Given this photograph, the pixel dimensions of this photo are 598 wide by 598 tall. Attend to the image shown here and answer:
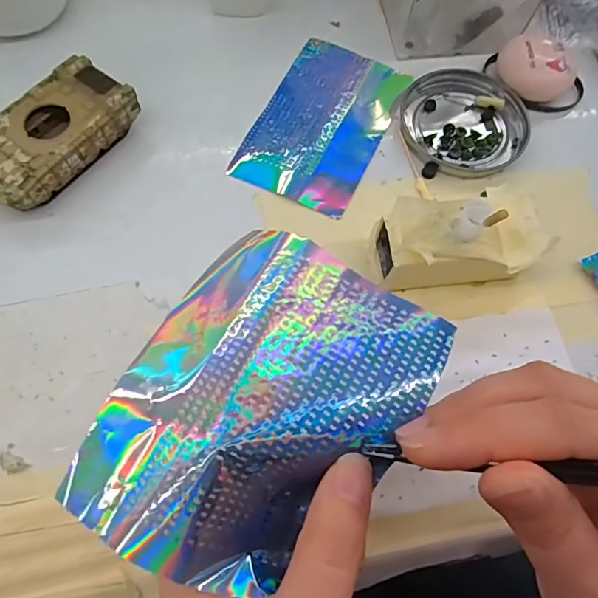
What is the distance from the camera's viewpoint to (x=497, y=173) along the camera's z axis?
28.6 centimetres

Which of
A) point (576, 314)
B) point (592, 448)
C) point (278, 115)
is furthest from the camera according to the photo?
point (278, 115)

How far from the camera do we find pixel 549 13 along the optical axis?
0.329 m

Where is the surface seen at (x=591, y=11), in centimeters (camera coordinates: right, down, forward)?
(20.5, -20.1, 32.6)

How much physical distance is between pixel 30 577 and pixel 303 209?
8.55 inches

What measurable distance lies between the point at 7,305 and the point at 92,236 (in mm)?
56

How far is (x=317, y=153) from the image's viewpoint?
0.284 metres

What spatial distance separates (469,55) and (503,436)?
287 millimetres

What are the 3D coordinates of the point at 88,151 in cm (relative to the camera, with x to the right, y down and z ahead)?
(-11.8, -8.2, 26.2)

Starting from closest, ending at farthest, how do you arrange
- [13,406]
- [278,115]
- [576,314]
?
[13,406], [576,314], [278,115]

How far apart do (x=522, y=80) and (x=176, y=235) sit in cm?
23.7

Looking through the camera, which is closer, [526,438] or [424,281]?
[526,438]

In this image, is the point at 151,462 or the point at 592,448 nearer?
the point at 592,448

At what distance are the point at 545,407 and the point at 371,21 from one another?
0.994ft

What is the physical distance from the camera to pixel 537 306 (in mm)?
255

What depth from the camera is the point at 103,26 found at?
319 mm

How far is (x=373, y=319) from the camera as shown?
17.5cm

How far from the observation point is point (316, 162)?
0.924ft

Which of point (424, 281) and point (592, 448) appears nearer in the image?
point (592, 448)

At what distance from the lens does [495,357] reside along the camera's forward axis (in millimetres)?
242

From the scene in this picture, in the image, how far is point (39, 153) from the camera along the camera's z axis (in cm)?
25.1

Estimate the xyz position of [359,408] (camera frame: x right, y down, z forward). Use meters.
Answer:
(0.021, 0.038, 0.161)

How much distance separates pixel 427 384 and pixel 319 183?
0.499 feet
